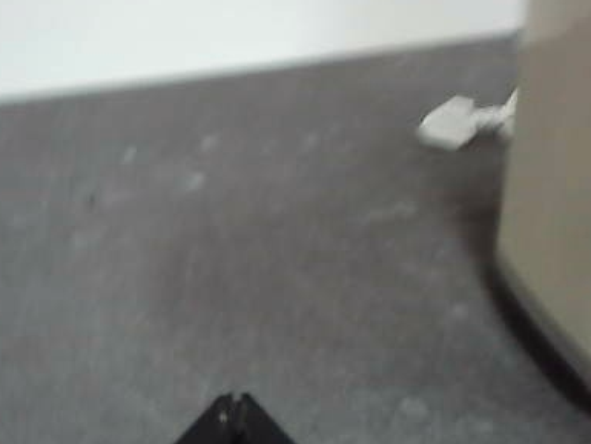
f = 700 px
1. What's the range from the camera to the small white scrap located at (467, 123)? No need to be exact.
53 centimetres
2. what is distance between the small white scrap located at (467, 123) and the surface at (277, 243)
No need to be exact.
19 centimetres
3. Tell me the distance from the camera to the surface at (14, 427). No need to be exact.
29 centimetres
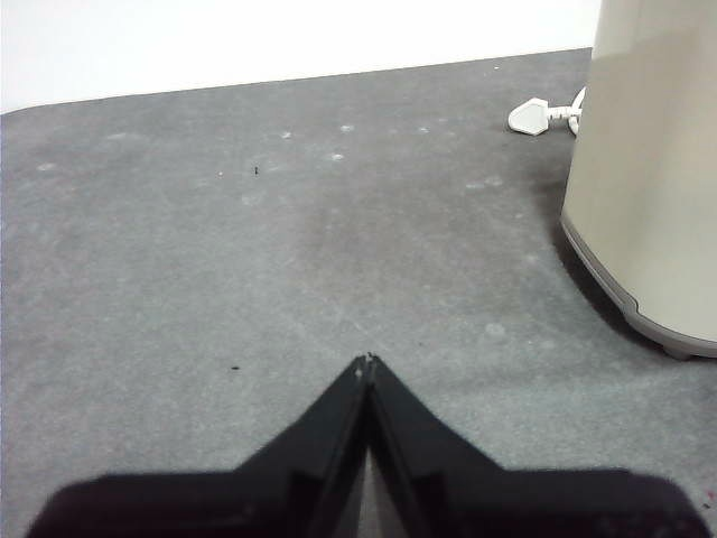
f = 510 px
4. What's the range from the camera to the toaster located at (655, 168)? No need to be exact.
22 centimetres
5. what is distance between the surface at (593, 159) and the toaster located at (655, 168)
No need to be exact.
6 centimetres
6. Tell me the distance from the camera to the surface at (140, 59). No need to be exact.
65 centimetres
